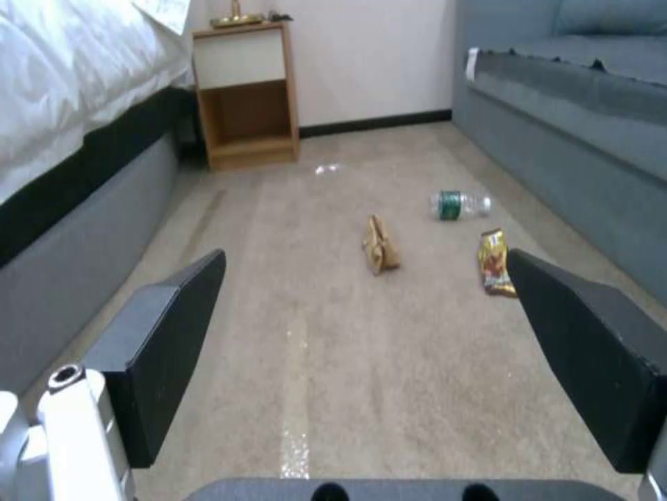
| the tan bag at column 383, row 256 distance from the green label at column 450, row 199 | 29.6 centimeters |
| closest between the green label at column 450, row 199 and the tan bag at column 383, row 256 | The tan bag |
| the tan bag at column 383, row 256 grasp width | 7.4 centimeters |
